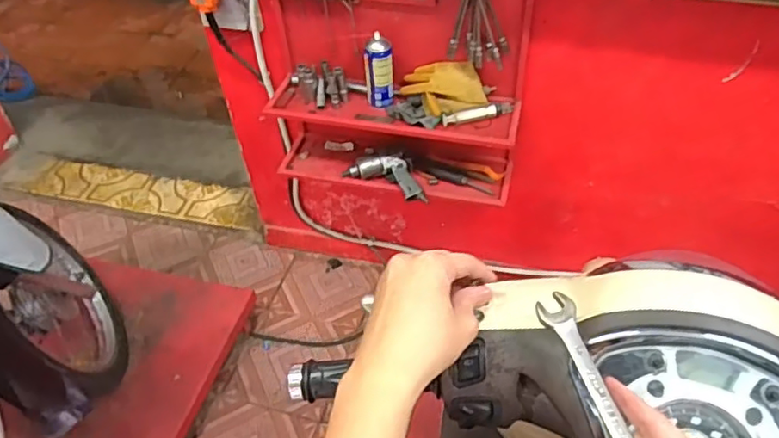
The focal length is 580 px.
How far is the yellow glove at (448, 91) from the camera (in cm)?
136.5
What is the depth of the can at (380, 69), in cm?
135.3
